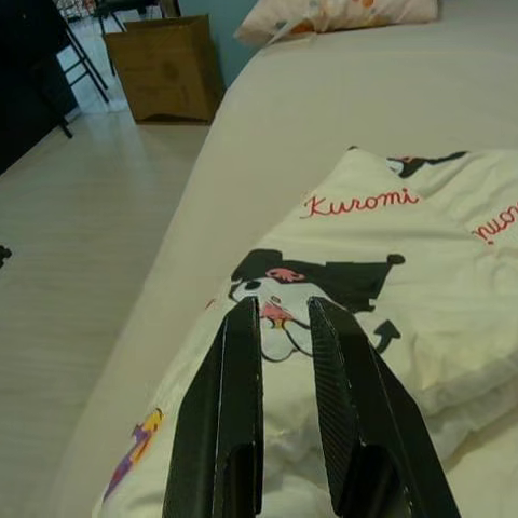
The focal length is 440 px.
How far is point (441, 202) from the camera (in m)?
0.618
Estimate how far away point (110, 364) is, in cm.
58.1
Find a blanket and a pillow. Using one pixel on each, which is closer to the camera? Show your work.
Blanket: pixel (475, 308), depth ≈ 42.7 cm
Pillow: pixel (271, 21), depth ≈ 140.3 cm
Compare the depths: 42.7 < 140.3
Closer to the camera: blanket
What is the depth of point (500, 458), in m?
0.403
